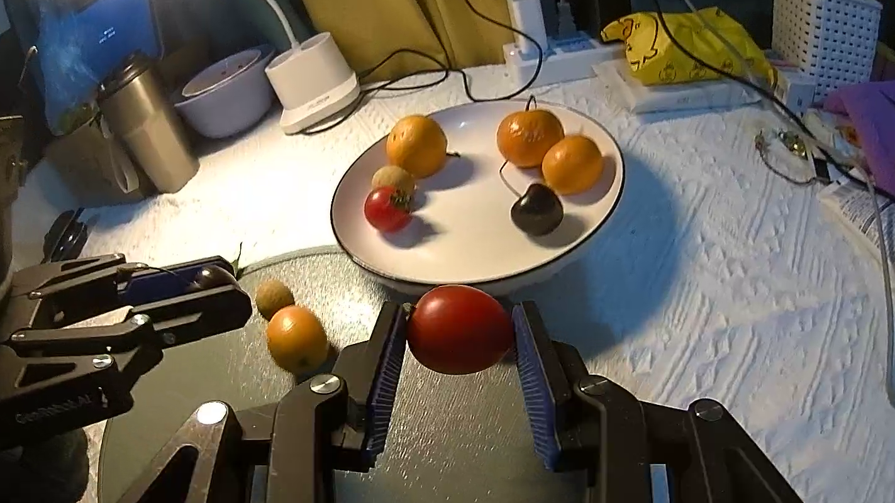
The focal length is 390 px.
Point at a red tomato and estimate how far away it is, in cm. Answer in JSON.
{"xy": [460, 329], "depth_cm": 11.0}
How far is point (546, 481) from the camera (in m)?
0.120
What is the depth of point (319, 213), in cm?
28.3
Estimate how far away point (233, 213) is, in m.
0.312
